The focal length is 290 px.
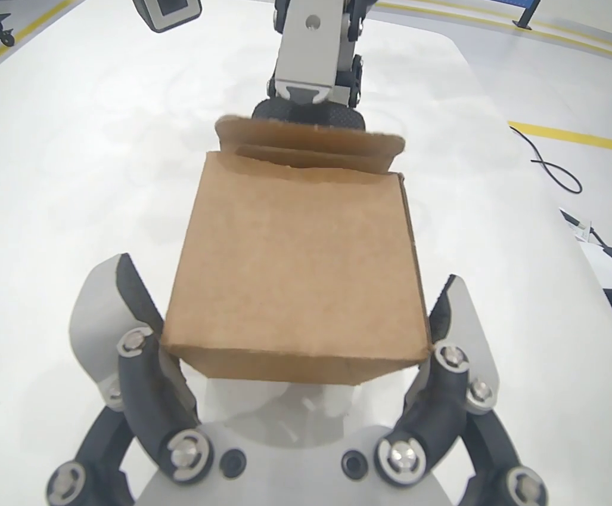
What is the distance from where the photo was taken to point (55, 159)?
216 mm

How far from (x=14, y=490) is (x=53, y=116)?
289 millimetres

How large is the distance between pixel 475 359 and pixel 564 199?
5.180 feet

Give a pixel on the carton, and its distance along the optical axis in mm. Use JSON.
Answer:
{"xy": [295, 265], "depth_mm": 93}

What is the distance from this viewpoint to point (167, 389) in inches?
2.74

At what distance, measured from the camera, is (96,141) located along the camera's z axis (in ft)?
0.76

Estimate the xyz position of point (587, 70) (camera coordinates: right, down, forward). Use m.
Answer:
(2.191, -1.425, 2.108)

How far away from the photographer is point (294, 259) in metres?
0.10

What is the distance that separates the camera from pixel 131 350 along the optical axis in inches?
2.90

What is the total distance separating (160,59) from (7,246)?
266 millimetres

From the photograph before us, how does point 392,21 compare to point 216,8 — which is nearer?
point 216,8

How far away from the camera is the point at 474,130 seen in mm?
319

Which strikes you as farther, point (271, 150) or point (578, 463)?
point (578, 463)

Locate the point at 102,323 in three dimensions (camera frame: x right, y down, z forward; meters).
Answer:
(-0.059, 0.020, 0.079)

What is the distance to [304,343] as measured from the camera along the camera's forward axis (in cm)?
8.0

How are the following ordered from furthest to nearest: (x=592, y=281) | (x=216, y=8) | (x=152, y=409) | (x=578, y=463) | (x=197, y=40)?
1. (x=216, y=8)
2. (x=197, y=40)
3. (x=592, y=281)
4. (x=578, y=463)
5. (x=152, y=409)

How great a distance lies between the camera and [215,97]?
0.29 meters

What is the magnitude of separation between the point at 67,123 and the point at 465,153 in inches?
14.92
